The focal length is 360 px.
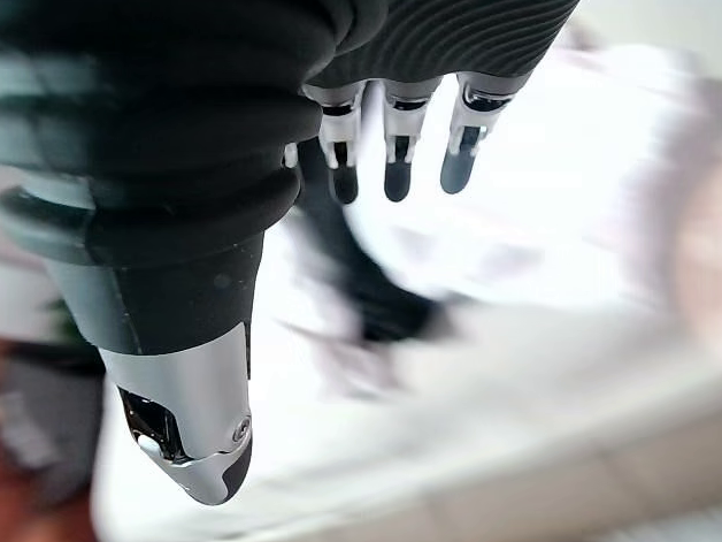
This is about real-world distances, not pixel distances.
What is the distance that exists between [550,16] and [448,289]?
0.939ft

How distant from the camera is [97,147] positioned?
44mm

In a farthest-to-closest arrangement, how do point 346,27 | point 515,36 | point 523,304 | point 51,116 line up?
1. point 523,304
2. point 515,36
3. point 346,27
4. point 51,116

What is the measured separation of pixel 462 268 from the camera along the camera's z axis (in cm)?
34.5

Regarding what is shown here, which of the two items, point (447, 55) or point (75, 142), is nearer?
point (75, 142)

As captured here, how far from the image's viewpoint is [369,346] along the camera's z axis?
0.404 meters

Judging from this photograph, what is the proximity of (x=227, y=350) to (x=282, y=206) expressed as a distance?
0.031 metres

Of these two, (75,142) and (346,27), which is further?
(346,27)

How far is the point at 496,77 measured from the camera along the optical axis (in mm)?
110

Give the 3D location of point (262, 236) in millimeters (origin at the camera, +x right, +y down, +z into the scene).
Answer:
(-19, -7, 68)

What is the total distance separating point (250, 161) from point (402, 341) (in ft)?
1.157

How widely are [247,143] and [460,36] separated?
61mm

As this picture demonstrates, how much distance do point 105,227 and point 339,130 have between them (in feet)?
0.382

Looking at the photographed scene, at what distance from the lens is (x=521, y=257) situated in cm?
32.9

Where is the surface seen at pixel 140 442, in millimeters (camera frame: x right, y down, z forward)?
(-48, 37, 75)

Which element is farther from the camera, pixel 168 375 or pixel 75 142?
pixel 168 375

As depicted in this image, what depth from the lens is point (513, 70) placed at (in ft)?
0.345

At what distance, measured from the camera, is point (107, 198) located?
0.049 metres

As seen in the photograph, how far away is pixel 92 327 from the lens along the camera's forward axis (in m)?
0.061

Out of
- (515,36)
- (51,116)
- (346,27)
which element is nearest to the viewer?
(51,116)

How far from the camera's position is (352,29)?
67 mm

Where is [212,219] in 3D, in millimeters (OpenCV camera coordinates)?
(-23, -8, 55)

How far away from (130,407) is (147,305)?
29 mm
